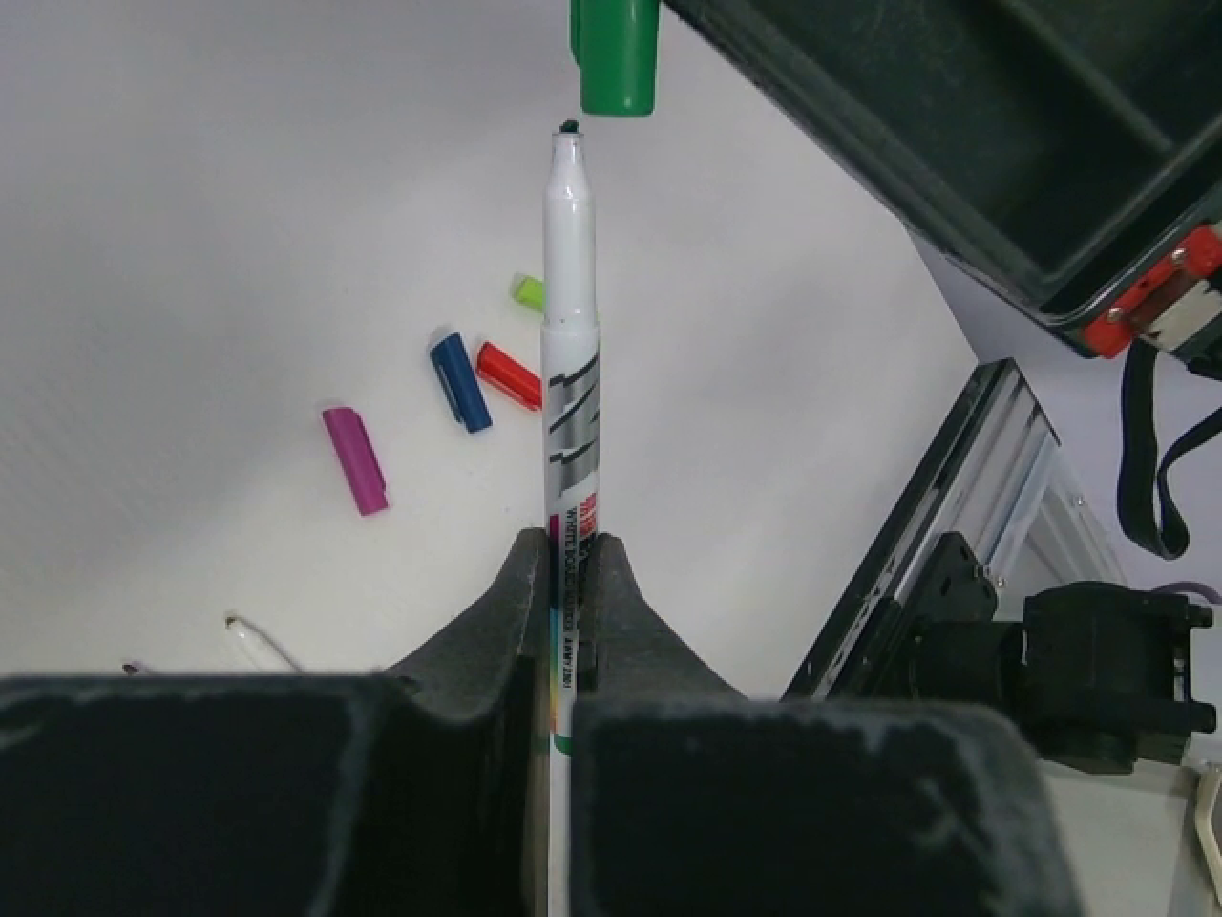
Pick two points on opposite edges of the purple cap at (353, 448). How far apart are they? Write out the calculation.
Real span ≈ 4.2 cm
Edges: (337, 407), (378, 511)
Apparent span = √((378 − 337)² + (511 − 407)²) = 112 px
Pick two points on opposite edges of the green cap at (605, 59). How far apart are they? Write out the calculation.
Real span ≈ 1.1 cm
Edges: (575, 59), (655, 59)
Apparent span = 655 − 575 = 80 px
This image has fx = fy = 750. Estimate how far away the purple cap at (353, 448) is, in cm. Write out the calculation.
Depth = focal length × real span / apparent span = 750 × 4.2 / 112 = 28.1 cm
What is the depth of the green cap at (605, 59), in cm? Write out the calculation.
Depth = focal length × real span / apparent span = 750 × 1.1 / 80 = 10.3 cm
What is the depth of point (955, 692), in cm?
41.1
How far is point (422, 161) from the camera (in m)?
0.327
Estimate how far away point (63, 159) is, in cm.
24.7
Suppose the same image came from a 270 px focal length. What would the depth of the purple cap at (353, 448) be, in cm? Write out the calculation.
Depth = focal length × real span / apparent span = 270 × 4.2 / 112 = 10.1 cm
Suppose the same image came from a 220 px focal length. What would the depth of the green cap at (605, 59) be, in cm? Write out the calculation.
Depth = focal length × real span / apparent span = 220 × 1.1 / 80 = 3.0 cm
